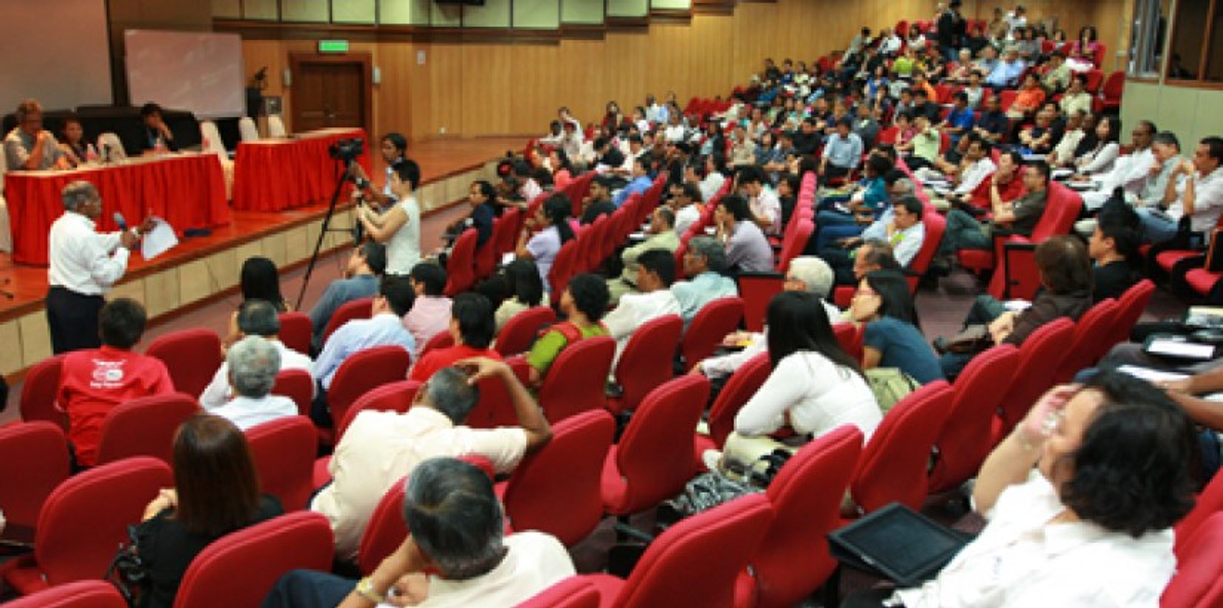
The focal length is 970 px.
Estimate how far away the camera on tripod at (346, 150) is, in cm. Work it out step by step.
Endpoints: (328, 152), (363, 145)
Actual span ≈ 25.1 cm
Span in the image = √((363 - 328)² + (152 - 145)²) = 36 px
Distance = focal length · actual span / span in the image = 970 · 25.1 / 36 = 676.3 cm
